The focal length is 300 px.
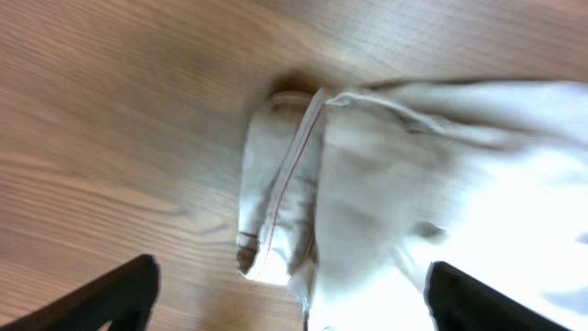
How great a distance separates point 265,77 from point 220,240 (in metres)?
0.140

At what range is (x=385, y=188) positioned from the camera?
0.218 m

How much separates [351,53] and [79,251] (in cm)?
27.8

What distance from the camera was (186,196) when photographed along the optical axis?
23.5cm

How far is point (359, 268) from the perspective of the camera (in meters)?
0.229

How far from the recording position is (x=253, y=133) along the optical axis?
20.8cm

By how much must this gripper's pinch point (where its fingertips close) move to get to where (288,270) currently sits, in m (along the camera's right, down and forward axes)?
(-0.005, 0.050, 0.144)

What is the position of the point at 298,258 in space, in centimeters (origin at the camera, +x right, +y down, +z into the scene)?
(0.2, 7.3, 23.4)

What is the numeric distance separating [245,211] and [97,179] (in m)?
0.118

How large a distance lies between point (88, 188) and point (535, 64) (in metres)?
0.332

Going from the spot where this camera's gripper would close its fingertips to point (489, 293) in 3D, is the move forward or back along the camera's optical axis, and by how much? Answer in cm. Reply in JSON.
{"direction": "back", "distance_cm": 2.5}

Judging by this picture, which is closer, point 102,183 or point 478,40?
point 478,40

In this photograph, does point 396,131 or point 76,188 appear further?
point 76,188

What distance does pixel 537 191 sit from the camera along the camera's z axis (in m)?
0.225

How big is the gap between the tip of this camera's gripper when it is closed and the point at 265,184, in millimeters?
126

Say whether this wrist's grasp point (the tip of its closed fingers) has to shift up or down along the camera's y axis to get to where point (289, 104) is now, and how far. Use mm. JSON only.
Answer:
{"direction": "up", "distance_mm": 75}

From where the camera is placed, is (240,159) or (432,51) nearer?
(432,51)

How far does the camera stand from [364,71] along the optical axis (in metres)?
0.194

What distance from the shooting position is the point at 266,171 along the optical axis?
0.704 feet

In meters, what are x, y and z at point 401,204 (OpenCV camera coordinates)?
(0.080, 0.029, 0.224)

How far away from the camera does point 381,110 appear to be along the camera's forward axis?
204 mm

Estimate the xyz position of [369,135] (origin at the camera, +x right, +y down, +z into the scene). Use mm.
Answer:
(52, -21, 207)

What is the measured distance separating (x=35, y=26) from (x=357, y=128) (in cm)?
21.6

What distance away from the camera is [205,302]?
0.928ft
